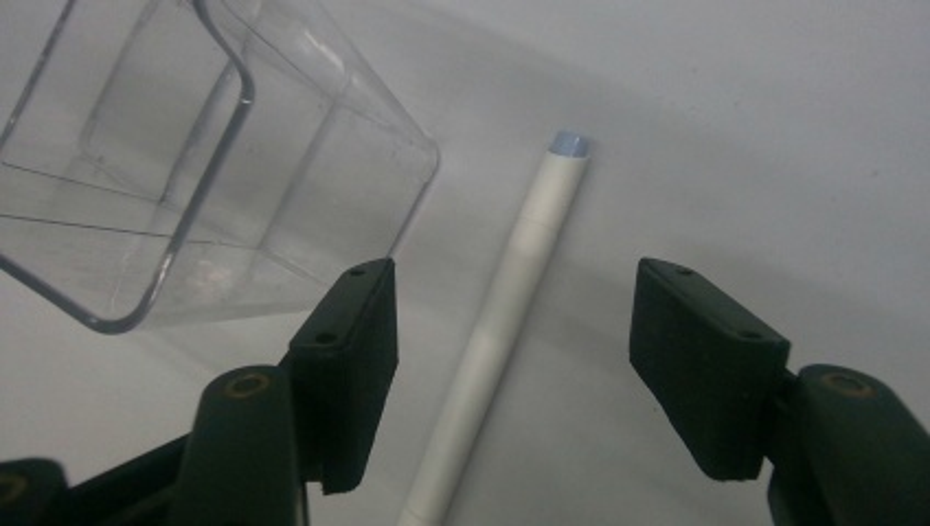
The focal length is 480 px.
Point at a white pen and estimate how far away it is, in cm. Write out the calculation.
Pixel: (498, 334)
Opposite edges: (476, 325), (516, 341)
Apparent size = sqrt((516 - 476)**2 + (341 - 325)**2) = 43 px
True size ~ 1.3 cm
Depth = focal length * true size / apparent size = 480 * 1.3 / 43 = 14.5 cm
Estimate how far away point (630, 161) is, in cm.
14.3
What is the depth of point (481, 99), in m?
0.152
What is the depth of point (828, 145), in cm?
13.4
